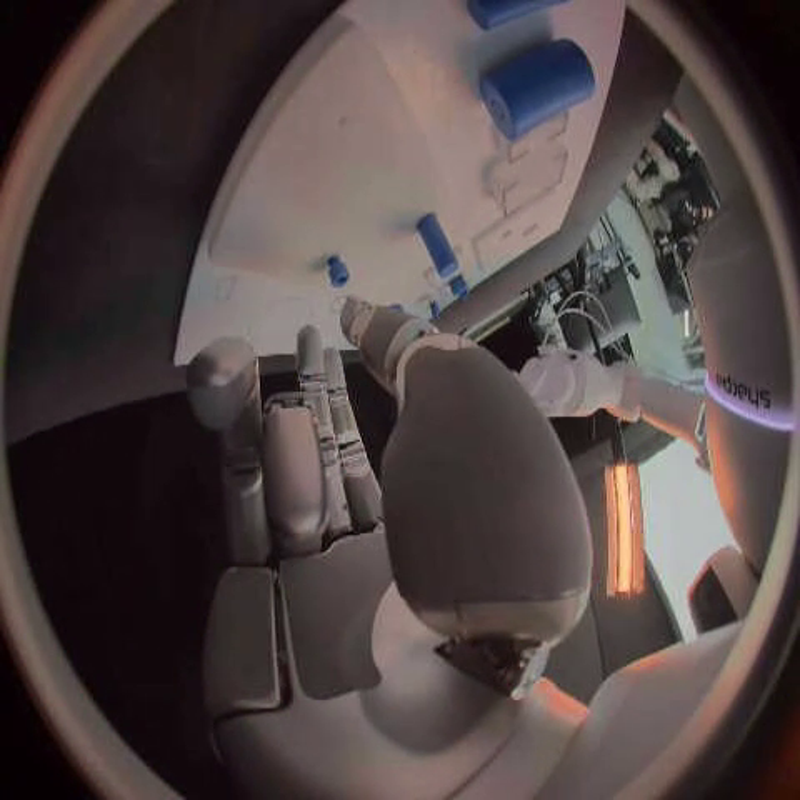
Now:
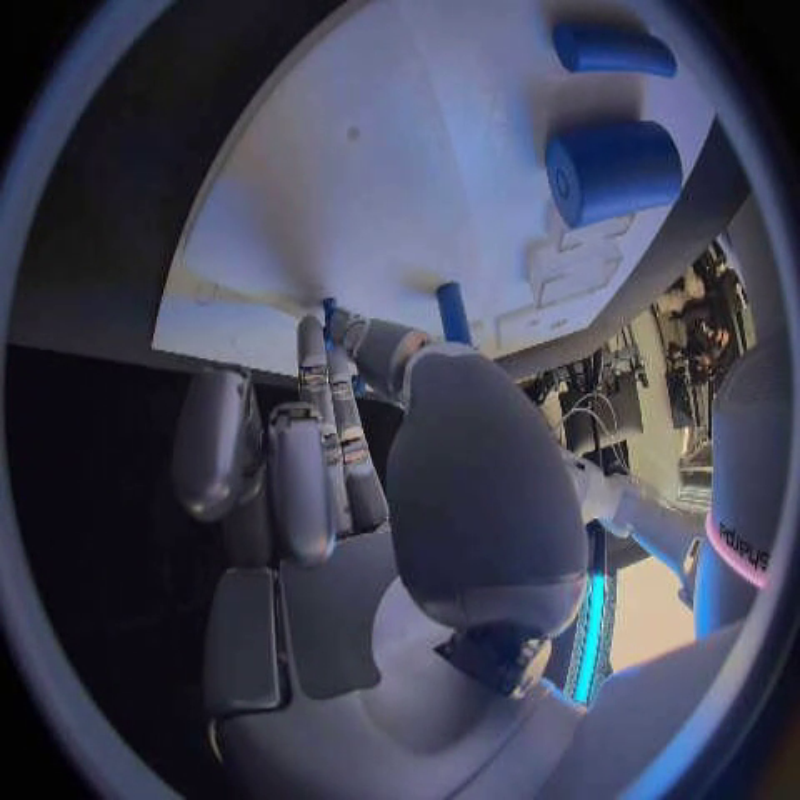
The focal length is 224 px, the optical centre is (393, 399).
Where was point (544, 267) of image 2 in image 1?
[501, 179]
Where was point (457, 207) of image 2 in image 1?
[421, 153]
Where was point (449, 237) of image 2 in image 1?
[419, 178]
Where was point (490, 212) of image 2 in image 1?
[447, 149]
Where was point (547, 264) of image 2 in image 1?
[503, 175]
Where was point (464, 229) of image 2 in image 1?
[429, 168]
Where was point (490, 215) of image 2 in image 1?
[448, 151]
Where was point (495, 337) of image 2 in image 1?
[475, 257]
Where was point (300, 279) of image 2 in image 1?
[308, 247]
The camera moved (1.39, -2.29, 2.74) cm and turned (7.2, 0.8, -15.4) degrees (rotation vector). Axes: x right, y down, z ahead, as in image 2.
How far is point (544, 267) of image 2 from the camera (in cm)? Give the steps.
Match in image 1: (501, 179)
Lens distortion: too large to triangulate
Depth: about 11.9 cm
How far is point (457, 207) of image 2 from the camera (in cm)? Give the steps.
Match in image 1: (421, 153)
Lens distortion: too large to triangulate
Depth: about 8.8 cm
